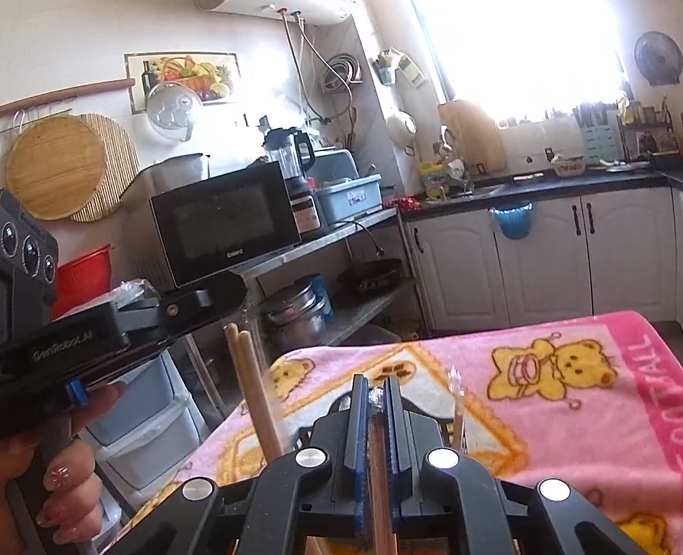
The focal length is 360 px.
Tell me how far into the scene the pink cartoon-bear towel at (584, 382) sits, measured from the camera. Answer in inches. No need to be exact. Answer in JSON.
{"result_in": 16}
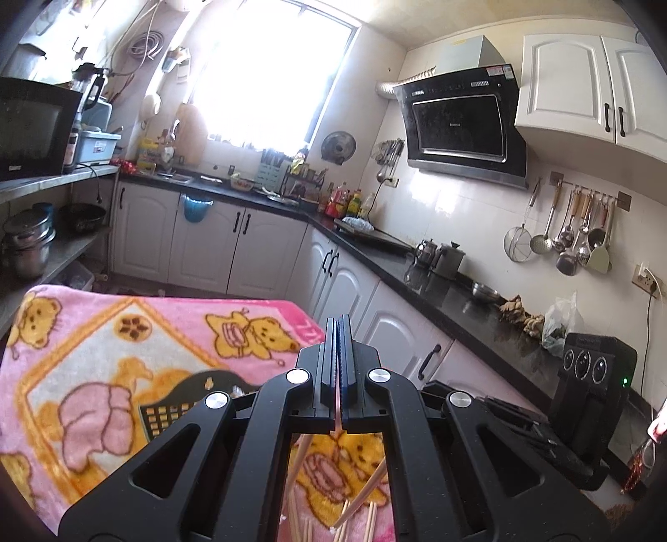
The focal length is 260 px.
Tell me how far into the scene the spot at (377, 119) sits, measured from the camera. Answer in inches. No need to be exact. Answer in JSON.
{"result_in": 81}
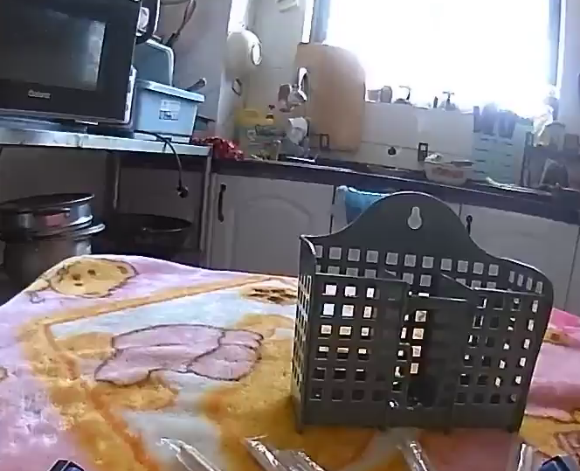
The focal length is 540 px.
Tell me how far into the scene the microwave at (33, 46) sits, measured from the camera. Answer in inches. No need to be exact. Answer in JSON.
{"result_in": 33}
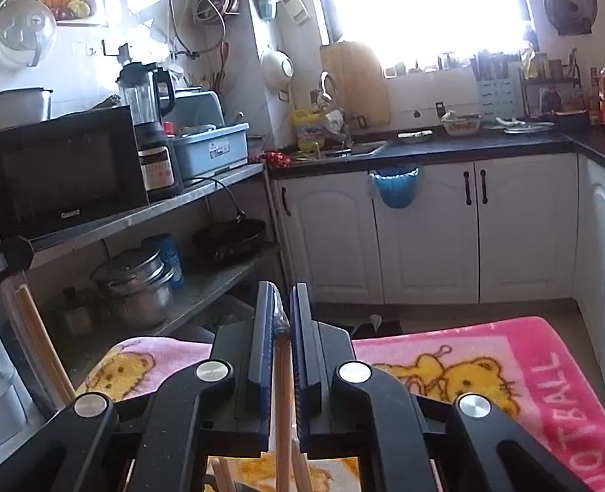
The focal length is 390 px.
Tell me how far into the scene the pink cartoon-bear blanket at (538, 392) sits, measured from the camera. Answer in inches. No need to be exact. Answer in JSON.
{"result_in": 17}
